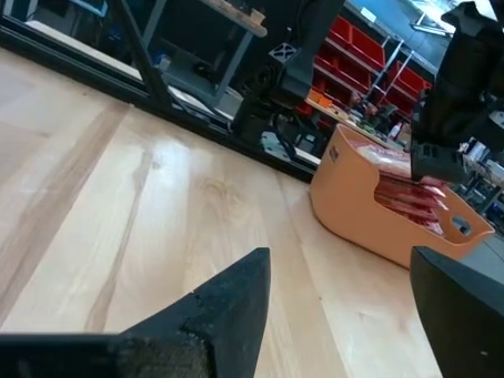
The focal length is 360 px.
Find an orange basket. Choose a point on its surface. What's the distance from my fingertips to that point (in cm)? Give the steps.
Where the fingertips would meet: at (339, 260), depth ≈ 10.9 cm
Orange basket: at (349, 210), depth ≈ 48.4 cm
Ahead = object depth - fingertip depth = 48.4 - 10.9 = 37.5 cm
Right of the fingertips ≈ 4.9 cm
Down from the fingertips ≈ -0.4 cm
Straight-line distance = √(ahead² + right² + down²) = √(37.5² + 4.9² + (-0.4)²) = 37.8 cm
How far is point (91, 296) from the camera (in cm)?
22.3
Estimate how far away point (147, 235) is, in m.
0.30
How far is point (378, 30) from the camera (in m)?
4.08
